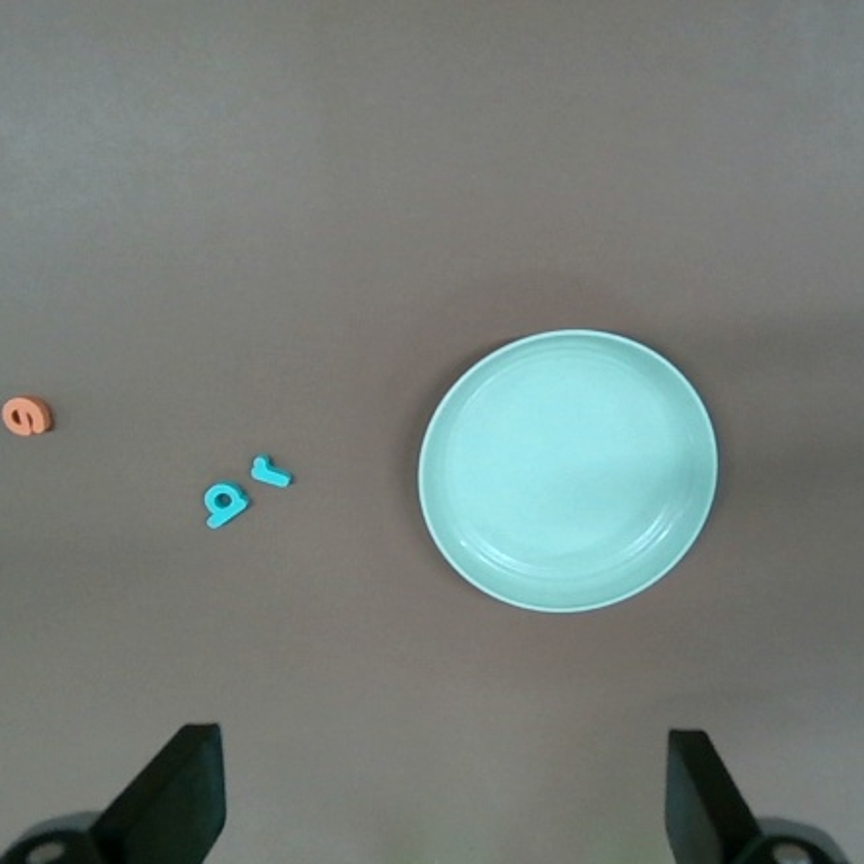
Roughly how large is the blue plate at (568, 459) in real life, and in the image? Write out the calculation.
Actual span ≈ 19.7 cm
Opposite edges: (420, 471), (716, 471)
Span in pixels = 716 − 420 = 296 px
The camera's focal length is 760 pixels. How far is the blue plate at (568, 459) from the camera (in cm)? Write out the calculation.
Depth = focal length × actual span / span in pixels = 760 × 19.7 / 296 = 50.6 cm
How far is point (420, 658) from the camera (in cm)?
56.8
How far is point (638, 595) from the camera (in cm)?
55.8
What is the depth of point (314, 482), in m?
0.52
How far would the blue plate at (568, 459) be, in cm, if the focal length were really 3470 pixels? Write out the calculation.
Depth = focal length × actual span / span in pixels = 3470 × 19.7 / 296 = 230.9 cm
